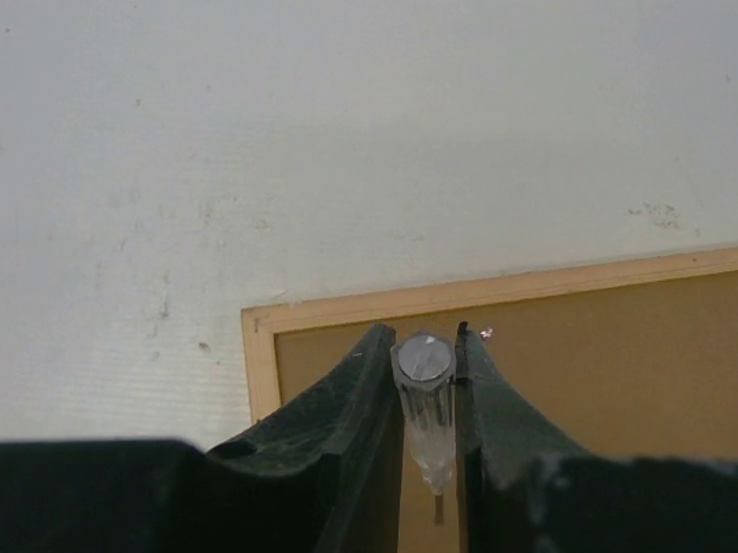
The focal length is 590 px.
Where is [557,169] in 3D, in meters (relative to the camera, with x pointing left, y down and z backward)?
(-0.123, -0.070, -0.373)

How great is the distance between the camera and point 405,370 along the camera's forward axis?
0.110 metres

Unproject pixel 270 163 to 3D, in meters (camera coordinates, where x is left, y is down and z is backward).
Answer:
(0.056, -0.066, -0.358)

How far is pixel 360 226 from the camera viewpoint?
353 millimetres

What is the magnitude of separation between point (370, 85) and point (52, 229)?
7.75 inches

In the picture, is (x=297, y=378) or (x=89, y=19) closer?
(x=297, y=378)

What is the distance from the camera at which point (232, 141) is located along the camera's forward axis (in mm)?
359

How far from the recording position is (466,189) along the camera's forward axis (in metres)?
0.364

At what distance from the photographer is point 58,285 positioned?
0.331m

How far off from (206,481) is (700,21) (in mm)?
504

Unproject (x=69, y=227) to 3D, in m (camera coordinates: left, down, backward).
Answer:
(0.158, -0.026, -0.339)

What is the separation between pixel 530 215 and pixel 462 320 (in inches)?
3.29

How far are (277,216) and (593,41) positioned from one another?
255 millimetres

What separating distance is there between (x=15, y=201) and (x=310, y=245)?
15.5 centimetres

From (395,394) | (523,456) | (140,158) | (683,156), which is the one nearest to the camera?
(523,456)

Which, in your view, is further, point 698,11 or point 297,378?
point 698,11

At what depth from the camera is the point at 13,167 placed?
1.130ft

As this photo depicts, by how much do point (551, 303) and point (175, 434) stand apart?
219mm

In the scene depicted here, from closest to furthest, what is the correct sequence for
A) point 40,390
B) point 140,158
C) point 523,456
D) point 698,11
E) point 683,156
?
1. point 523,456
2. point 40,390
3. point 140,158
4. point 683,156
5. point 698,11

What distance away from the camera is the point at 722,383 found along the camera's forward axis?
0.345m

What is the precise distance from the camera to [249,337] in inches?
12.98

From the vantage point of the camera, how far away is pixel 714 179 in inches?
15.08
